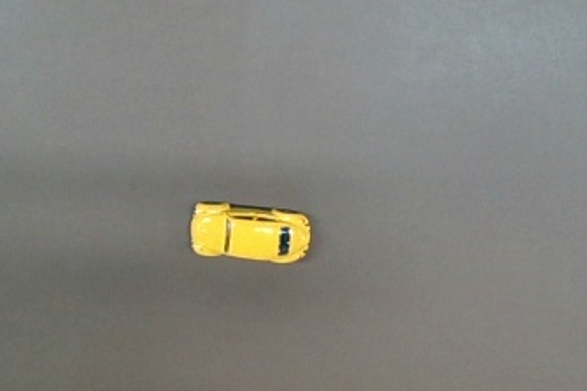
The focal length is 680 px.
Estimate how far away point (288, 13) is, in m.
0.59
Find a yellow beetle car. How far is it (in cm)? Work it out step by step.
Pixel: (258, 234)
Edges: (192, 227), (309, 238)
Span in the image = √((309 - 192)² + (238 - 227)²) = 118 px
Real span ≈ 10.1 cm
Distance = focal length × real span / span in the image = 680 × 10.1 / 118 = 58.2 cm
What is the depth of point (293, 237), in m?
0.59
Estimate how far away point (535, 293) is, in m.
0.62
